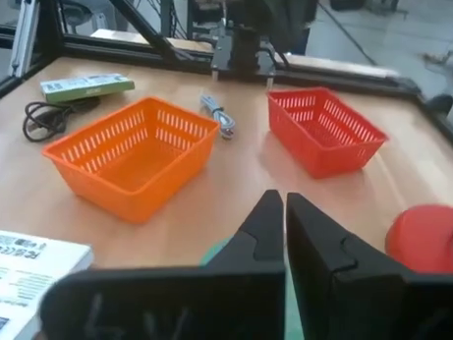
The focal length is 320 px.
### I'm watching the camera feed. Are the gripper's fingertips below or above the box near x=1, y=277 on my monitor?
Above.

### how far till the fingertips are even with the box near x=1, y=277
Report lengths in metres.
About 0.090 metres.

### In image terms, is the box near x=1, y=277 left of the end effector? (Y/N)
Y.

